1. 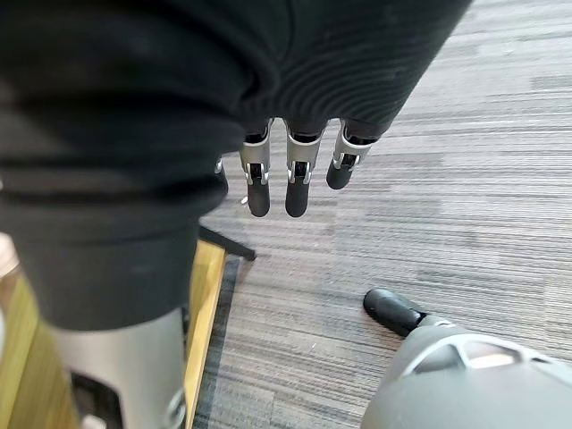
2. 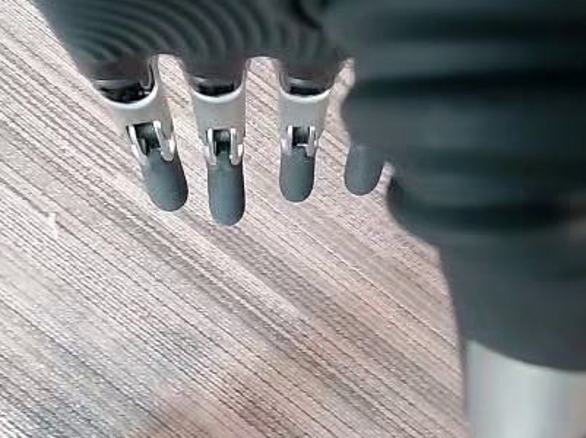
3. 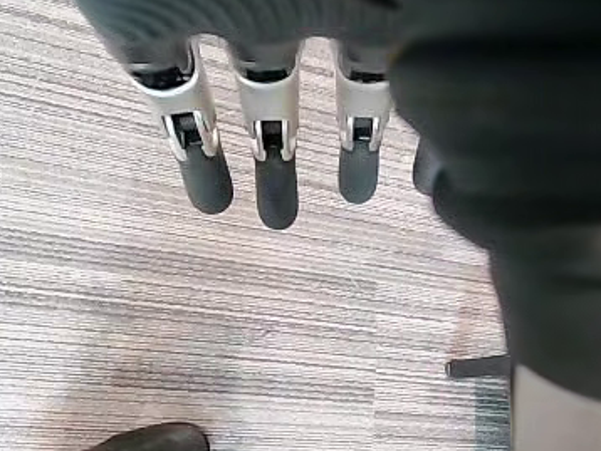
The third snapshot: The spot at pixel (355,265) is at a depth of 63 cm.
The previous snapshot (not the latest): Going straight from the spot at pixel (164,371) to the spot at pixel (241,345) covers 8 cm.
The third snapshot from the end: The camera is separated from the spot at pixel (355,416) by 51 cm.
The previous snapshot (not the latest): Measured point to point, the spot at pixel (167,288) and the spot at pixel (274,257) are 11 cm apart.
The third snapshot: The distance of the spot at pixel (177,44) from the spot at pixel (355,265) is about 54 cm.
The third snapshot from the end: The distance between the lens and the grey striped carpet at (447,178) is 56 cm.
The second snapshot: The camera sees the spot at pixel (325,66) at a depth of 11 cm.
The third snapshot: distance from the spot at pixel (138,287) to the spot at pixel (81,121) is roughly 19 cm
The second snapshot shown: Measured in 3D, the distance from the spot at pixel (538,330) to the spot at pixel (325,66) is 7 cm.
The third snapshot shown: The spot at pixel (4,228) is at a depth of 52 cm.
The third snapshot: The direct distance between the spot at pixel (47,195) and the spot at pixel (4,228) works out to 5 cm.
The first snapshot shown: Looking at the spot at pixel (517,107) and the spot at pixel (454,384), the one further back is the spot at pixel (517,107).
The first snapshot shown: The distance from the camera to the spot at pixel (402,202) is 58 cm.
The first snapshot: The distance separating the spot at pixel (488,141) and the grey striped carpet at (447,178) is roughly 11 cm.
